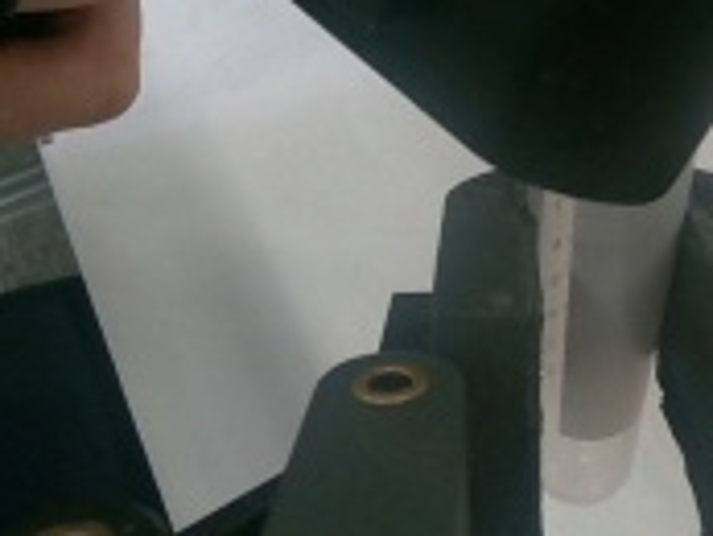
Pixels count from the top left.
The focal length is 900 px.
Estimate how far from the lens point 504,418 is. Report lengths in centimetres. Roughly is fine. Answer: ~8 cm.
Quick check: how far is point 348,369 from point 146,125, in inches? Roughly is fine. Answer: ~9 in.
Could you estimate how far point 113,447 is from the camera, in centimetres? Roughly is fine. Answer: ~25 cm.
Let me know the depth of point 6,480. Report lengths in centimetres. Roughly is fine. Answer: ~25 cm.
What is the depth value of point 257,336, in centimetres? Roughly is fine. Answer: ~22 cm.
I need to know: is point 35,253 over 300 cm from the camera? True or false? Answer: False.
